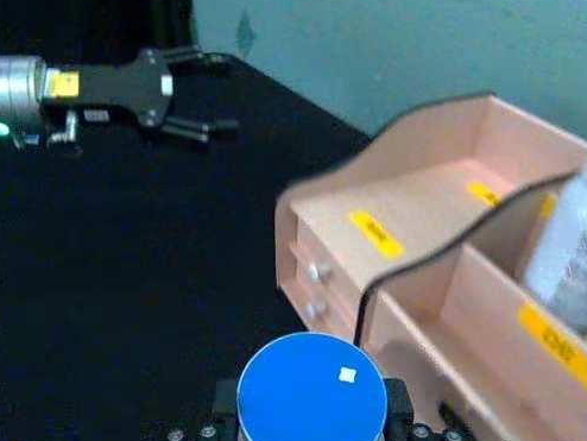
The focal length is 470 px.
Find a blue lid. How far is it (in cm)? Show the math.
Position in the image: (311, 396)
Endpoints: (238, 402), (386, 402)
Apparent size = 386 − 238 = 148 px
Physical size ≈ 4.6 cm
Distance = focal length × physical size ÷ apparent size = 470 × 4.6 ÷ 148 = 14.6 cm
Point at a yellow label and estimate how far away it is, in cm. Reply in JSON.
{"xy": [544, 332], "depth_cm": 23.1}
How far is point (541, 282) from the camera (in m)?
0.239
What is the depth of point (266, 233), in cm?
44.6
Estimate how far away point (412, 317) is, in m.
0.295
